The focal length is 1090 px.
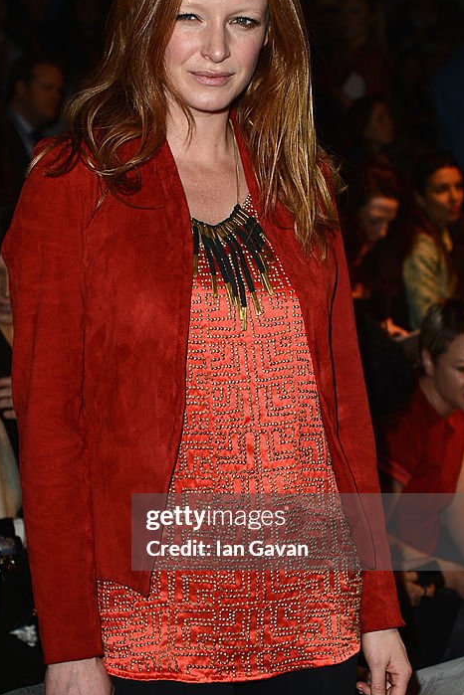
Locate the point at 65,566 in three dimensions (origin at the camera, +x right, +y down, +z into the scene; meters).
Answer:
(-0.18, 0.24, 1.16)

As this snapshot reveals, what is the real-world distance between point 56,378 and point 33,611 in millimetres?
1128

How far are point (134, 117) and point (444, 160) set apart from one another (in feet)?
12.7

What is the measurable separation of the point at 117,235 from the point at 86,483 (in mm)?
275

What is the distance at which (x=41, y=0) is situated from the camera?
621cm

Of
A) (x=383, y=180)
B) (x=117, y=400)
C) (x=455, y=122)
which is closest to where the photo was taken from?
(x=117, y=400)

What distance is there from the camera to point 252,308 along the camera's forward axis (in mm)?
1259

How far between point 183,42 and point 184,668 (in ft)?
2.31

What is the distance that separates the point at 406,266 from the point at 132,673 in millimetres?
3428

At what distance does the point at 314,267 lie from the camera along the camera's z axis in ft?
4.32

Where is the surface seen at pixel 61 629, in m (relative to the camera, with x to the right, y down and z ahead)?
(-0.18, 0.30, 1.15)

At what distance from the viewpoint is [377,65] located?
6325 mm

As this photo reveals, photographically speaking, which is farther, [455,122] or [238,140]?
[455,122]

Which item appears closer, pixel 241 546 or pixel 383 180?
pixel 241 546

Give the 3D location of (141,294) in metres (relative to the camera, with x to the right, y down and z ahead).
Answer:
(-0.10, -0.06, 1.19)

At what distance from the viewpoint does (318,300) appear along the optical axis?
4.26 ft

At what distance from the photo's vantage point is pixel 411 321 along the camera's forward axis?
4.43 metres

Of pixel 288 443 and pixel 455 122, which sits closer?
pixel 288 443

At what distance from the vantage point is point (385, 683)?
1335 mm

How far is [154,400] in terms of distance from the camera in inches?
46.5

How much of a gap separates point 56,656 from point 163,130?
603 mm

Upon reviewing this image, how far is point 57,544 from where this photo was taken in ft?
3.81

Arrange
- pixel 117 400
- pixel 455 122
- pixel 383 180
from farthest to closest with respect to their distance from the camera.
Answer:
pixel 455 122, pixel 383 180, pixel 117 400
